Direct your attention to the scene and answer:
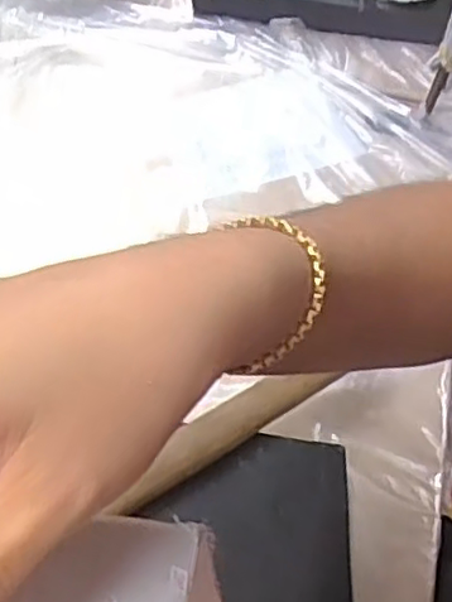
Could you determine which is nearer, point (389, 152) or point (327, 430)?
point (327, 430)

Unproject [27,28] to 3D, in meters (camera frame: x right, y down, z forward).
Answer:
(-0.167, -0.229, 0.622)

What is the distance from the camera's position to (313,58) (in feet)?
2.074

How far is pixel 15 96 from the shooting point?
0.571m

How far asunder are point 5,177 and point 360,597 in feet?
1.159

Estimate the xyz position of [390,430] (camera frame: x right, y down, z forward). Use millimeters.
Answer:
(98, 78, 474)

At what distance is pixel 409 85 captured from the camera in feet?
2.073

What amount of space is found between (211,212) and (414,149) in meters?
0.166

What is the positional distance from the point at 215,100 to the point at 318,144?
0.304 ft

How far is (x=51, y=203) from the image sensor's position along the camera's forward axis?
52.6 centimetres

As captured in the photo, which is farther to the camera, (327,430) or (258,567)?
(327,430)

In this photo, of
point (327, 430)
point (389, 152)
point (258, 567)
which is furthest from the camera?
point (389, 152)

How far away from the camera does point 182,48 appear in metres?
0.636

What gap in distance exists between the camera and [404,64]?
0.651 meters

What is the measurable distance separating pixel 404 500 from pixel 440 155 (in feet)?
0.899

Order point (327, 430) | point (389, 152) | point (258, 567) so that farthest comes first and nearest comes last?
point (389, 152) → point (327, 430) → point (258, 567)

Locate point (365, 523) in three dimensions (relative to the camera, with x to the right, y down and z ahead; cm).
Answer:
(7.7, 12.4, 44.1)

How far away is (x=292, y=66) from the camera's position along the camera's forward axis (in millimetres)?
629

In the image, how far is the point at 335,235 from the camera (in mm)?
257

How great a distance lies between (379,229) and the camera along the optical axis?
0.275 metres

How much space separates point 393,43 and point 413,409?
340mm

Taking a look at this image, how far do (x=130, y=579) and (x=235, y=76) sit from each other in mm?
499
